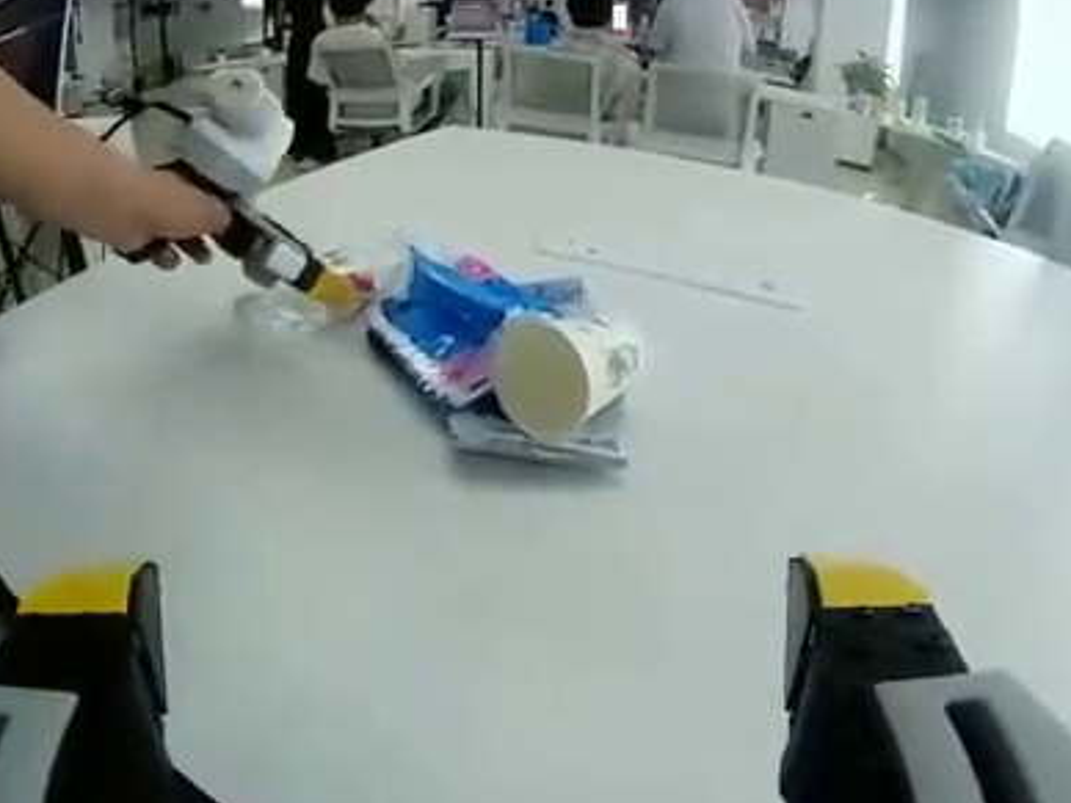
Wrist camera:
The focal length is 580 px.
teleop here, will the paper cup @ (564, 371) fit between the pads at 11 cm open? Answer: yes
depth from camera for the paper cup @ (564, 371)
(Unit: centimeters) Reply in plain English. Answer: The distance between the lens and the paper cup @ (564, 371) is 31.7 cm.
